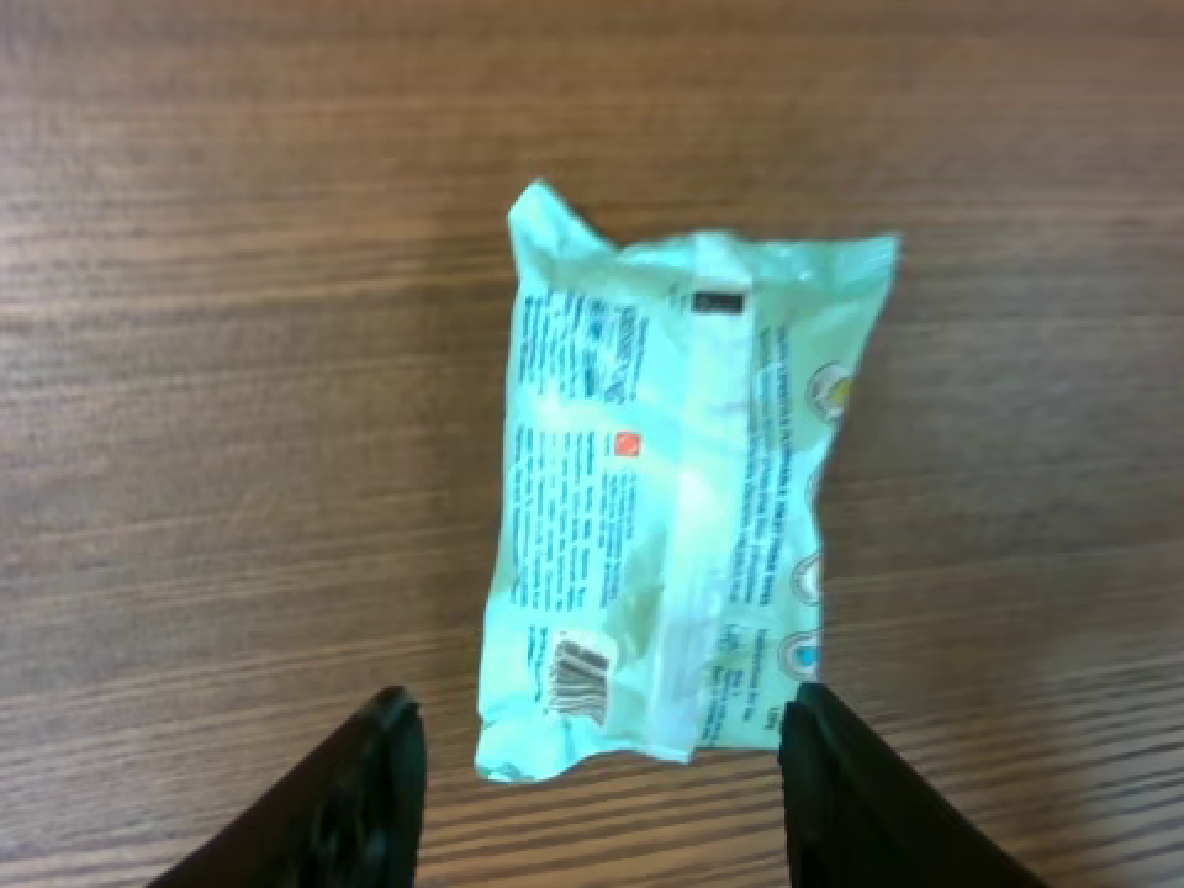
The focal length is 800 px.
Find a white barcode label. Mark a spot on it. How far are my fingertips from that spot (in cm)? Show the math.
Where the fingertips would meet: pixel (601, 730), depth ≈ 9.5 cm
White barcode label: pixel (583, 649), depth ≈ 15.0 cm
Forward = object depth − fingertip depth = 15.0 − 9.5 = 5.5 cm
Right of the fingertips ≈ -0.4 cm
Down from the fingertips ≈ 0.4 cm
Distance = √(forward² + right² + down²) = √(5.5² + (-0.4)² + 0.4²) = 5.5 cm
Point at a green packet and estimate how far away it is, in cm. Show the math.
Pixel: (691, 334)
Opposite edges: (503, 479), (817, 528)
Size in the image = √((817 − 503)² + (528 − 479)²) = 318 px
Actual size ≈ 5.9 cm
Distance from the camera = focal length × actual size / size in the image = 800 × 5.9 / 318 = 14.8 cm
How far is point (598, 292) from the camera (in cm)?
14.7
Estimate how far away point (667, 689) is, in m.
0.149
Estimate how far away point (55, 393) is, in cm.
16.5
